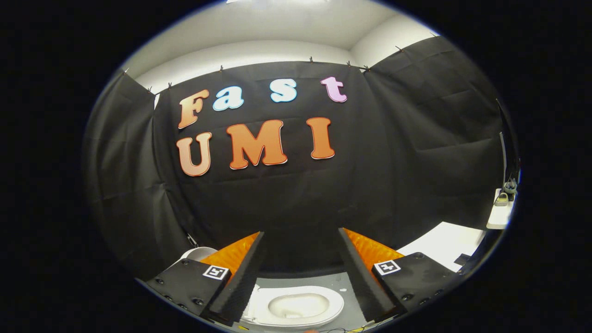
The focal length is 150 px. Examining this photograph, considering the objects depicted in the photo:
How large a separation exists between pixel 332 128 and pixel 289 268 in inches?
54.85

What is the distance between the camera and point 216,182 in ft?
3.17

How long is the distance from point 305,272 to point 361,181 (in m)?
1.06

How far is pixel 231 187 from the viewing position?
3.205 ft

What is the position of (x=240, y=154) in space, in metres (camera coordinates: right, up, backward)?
(-0.410, 0.141, -0.976)

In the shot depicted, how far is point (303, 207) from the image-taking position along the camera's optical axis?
1046 millimetres

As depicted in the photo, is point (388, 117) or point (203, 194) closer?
point (203, 194)

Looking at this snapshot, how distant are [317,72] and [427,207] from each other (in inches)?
64.16

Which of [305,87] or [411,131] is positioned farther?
[305,87]

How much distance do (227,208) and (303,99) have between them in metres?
1.12

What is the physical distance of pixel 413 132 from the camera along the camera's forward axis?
3.011 ft

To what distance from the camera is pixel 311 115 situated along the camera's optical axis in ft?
3.53

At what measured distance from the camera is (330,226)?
3.550 ft

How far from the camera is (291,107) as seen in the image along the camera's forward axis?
1051 mm

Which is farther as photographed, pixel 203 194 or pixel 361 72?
pixel 361 72

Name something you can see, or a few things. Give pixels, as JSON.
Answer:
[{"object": "white toilet", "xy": [296, 306]}]

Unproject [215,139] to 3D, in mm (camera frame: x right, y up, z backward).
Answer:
(-615, 272, -954)

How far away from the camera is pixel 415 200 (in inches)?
37.45
